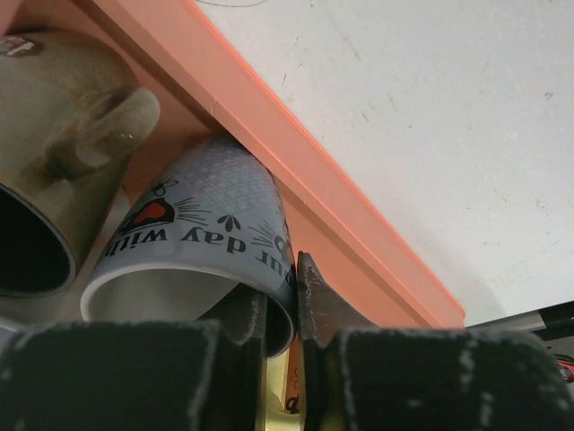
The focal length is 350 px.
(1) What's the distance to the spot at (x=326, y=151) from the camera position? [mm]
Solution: 190 millimetres
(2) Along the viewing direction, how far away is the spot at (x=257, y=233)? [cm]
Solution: 11.3 centimetres
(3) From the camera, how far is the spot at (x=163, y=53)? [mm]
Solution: 121 millimetres
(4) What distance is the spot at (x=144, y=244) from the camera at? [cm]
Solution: 10.1 centimetres
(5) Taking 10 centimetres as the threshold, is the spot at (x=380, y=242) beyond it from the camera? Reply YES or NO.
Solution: YES
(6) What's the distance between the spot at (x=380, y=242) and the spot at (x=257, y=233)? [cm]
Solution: 11.3 centimetres
